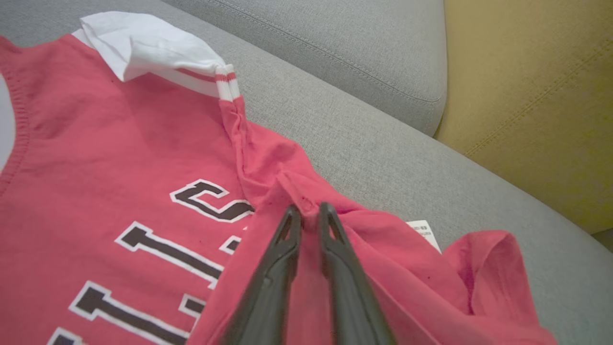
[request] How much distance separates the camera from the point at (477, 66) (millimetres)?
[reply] About 440 millimeters from the camera.
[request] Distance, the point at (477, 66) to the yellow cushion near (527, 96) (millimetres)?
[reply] ~177 millimeters
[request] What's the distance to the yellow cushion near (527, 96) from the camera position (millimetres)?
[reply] Approximately 304 millimeters.
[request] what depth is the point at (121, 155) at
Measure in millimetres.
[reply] Its depth is about 128 millimeters.
